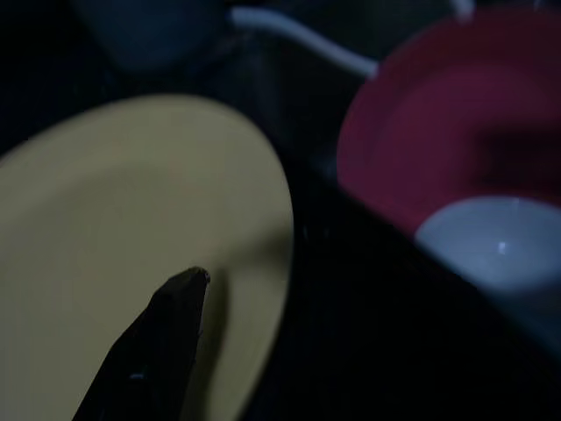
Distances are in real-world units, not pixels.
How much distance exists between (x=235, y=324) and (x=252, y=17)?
11.52 inches

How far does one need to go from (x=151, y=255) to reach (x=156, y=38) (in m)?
0.20

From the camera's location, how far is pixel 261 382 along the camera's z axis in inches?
3.25

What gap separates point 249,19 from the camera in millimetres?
307

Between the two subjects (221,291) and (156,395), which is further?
(221,291)

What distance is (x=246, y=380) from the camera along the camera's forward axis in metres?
0.08

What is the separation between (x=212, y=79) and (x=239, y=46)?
42 mm

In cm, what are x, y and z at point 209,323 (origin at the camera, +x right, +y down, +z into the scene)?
(-2.2, 3.2, 10.2)

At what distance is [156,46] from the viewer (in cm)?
26.2

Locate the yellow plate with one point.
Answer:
[115, 228]

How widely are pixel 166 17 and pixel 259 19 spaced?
0.09 m

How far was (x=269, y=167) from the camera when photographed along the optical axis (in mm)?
112

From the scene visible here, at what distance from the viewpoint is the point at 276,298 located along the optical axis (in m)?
0.09

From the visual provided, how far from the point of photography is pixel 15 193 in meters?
0.17

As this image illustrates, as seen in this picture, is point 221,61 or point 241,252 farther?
point 221,61

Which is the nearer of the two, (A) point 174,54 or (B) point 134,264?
(B) point 134,264

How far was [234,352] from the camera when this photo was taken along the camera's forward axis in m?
0.09

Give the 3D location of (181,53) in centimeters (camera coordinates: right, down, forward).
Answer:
(-8.0, -12.3, 27.4)
